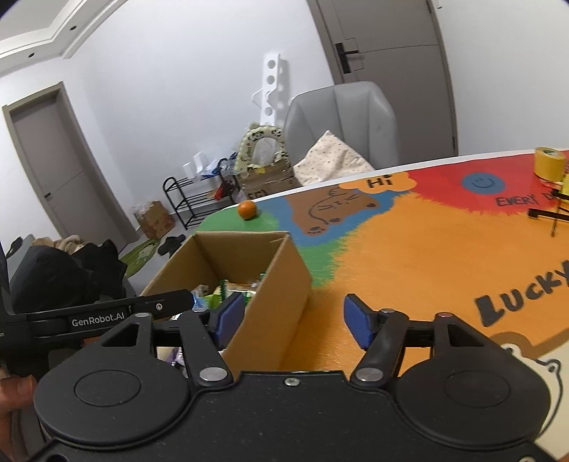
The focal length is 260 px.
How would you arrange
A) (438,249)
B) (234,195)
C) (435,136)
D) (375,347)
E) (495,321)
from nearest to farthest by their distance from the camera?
(375,347), (495,321), (438,249), (435,136), (234,195)

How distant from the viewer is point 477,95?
3.741 feet

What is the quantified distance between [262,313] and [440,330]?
0.571 feet

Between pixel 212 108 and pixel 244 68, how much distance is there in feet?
1.376

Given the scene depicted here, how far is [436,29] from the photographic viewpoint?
1228 millimetres

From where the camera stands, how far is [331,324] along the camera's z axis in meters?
0.295

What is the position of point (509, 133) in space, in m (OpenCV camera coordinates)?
(1.094, -0.508, 0.927)

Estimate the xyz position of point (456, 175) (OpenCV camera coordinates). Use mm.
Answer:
(337, -123, 462)

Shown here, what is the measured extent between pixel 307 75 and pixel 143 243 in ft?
7.373

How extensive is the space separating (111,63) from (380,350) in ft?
9.176

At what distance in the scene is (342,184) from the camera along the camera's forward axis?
0.570 meters

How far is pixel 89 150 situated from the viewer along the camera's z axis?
2.015 metres

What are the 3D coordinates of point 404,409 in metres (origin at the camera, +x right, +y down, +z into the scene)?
(0.023, 0.036, 0.042)

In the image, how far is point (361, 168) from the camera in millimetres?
1010

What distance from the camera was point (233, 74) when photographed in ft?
5.539

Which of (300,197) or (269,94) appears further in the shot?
(269,94)

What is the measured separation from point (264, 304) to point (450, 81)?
204.7cm

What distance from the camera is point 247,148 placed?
5.461 feet

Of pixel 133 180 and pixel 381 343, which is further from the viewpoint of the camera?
pixel 133 180

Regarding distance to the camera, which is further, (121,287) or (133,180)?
(133,180)

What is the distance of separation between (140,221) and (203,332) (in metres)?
2.775

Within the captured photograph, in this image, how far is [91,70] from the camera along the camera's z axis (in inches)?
64.86

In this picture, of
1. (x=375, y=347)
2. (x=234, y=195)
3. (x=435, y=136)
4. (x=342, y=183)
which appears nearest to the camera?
(x=375, y=347)
